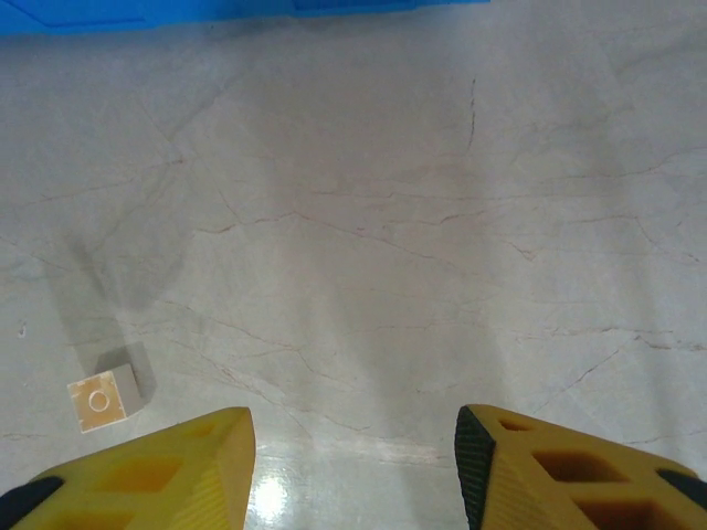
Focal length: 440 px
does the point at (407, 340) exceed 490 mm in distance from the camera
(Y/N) N
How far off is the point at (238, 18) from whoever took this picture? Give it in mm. roughly 252 mm
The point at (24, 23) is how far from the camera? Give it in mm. roughly 257 mm
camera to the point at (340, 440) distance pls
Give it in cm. roughly 27.0 cm
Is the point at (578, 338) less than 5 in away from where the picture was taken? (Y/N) N
